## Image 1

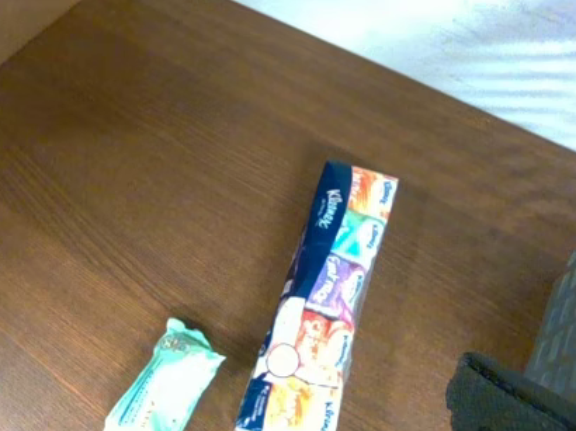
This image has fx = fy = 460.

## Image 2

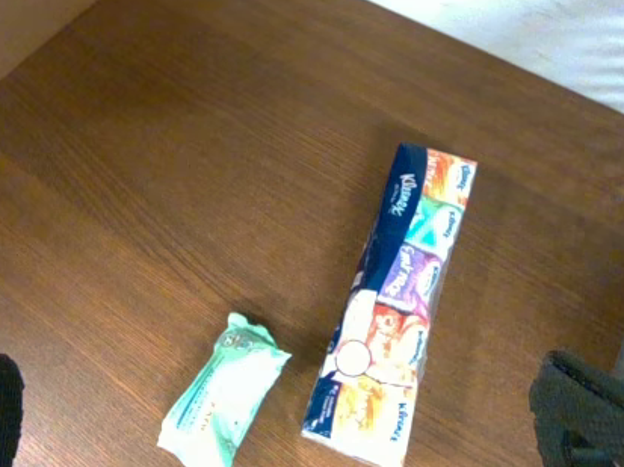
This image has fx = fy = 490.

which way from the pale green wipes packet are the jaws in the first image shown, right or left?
right
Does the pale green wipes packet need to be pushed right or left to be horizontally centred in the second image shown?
right
